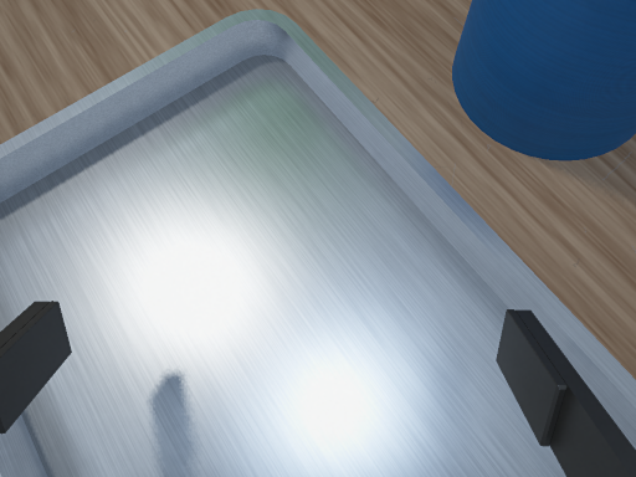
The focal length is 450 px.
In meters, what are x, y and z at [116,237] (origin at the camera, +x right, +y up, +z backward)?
(-0.070, 0.000, -0.157)

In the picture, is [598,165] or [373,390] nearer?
[373,390]

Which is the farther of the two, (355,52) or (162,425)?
(355,52)

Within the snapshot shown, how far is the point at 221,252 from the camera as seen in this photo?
0.153 meters

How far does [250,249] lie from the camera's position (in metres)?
0.153

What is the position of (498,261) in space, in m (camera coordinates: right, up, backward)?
(0.052, -0.007, -0.129)

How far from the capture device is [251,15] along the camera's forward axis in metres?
0.167

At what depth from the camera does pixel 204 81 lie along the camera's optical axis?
7.01 inches

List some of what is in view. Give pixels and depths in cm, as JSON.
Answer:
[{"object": "tray", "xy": [265, 282], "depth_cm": 14.8}]

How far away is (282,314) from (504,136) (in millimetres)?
101

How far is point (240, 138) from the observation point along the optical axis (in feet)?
0.553

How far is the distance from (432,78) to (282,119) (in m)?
0.062

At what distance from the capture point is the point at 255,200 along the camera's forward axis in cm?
15.9

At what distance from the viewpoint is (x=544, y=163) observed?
162 millimetres

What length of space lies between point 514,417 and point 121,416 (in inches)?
4.57

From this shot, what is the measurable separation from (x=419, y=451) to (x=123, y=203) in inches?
5.02

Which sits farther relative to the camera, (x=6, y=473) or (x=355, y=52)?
(x=355, y=52)

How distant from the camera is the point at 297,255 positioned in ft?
0.495
